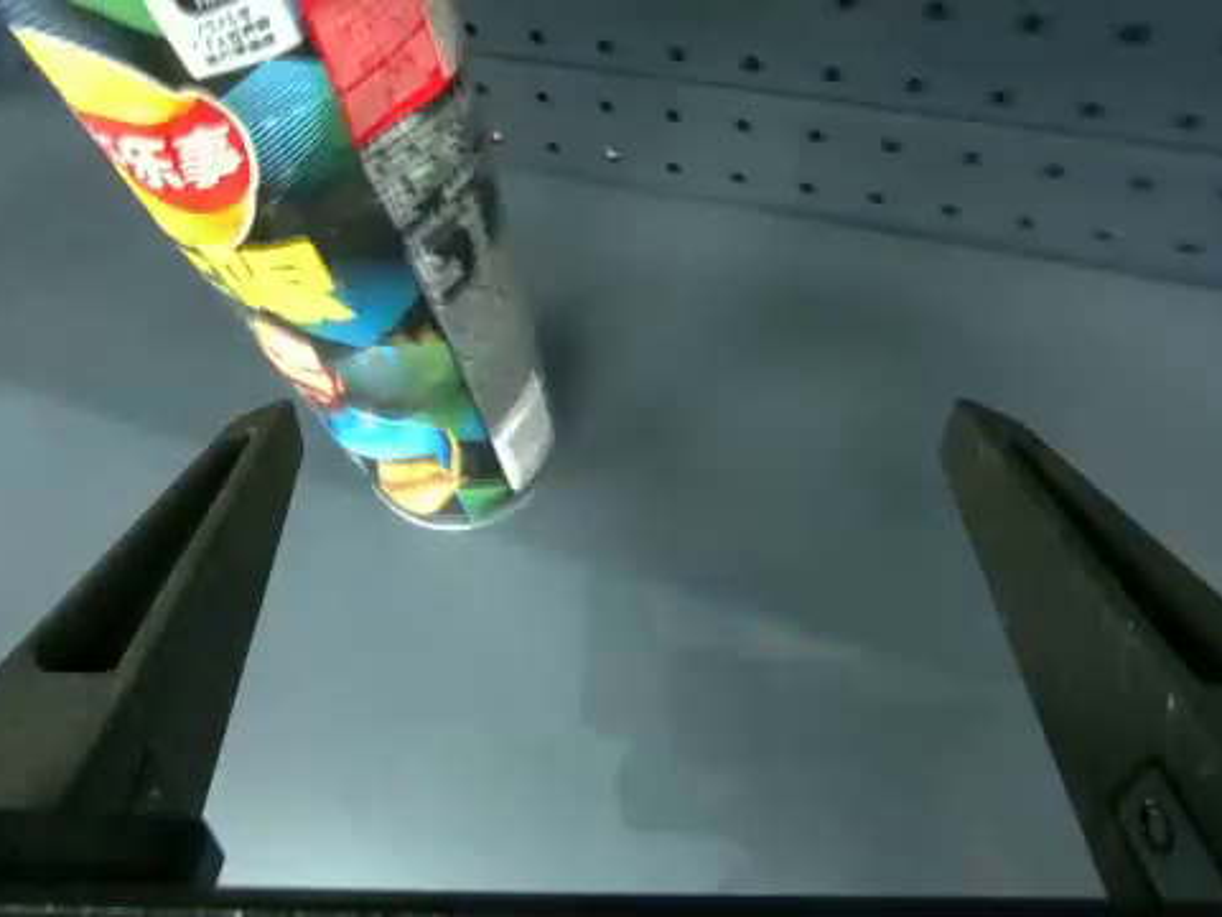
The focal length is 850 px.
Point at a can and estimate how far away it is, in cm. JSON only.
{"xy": [281, 123], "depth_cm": 13.2}
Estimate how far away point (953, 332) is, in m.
0.30
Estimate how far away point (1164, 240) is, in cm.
27.9
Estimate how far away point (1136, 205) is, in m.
0.27
